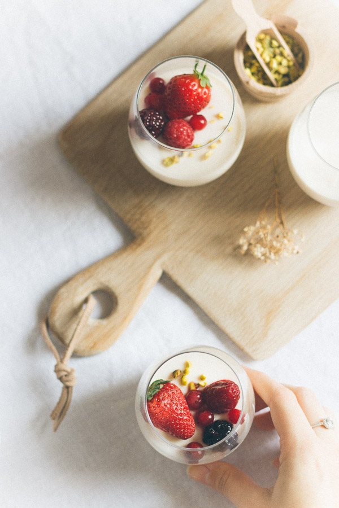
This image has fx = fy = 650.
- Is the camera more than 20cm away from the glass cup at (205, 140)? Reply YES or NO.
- YES
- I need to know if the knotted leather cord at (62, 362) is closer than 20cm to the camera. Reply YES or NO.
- NO
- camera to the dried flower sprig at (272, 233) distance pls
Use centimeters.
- The depth is 49.0cm.
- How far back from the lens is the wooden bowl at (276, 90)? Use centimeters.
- Its depth is about 47.2cm.
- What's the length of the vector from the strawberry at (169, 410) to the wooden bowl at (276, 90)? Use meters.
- Just about 0.240m.
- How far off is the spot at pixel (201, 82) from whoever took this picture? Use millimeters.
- Roughly 436mm from the viewpoint.
